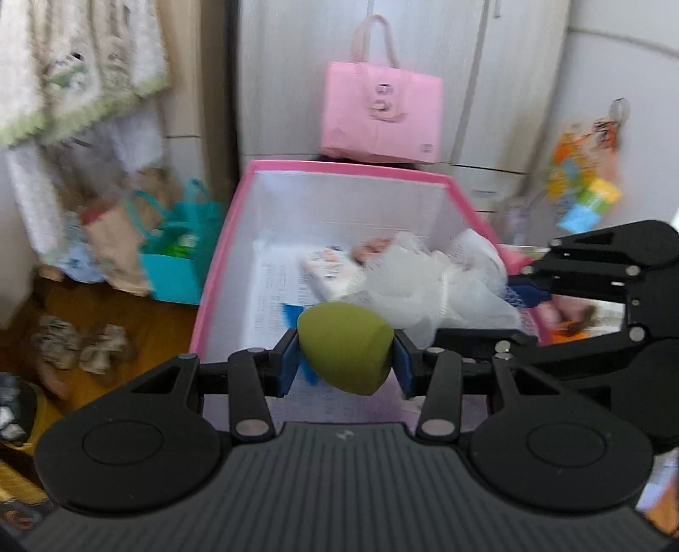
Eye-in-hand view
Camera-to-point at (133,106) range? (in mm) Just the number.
660
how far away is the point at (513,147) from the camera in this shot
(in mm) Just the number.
968
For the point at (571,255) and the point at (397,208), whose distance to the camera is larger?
point at (397,208)
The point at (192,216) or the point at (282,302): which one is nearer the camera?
point at (282,302)
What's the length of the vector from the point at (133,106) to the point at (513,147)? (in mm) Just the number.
1238
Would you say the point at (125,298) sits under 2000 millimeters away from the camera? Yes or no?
yes
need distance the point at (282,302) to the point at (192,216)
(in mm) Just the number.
600
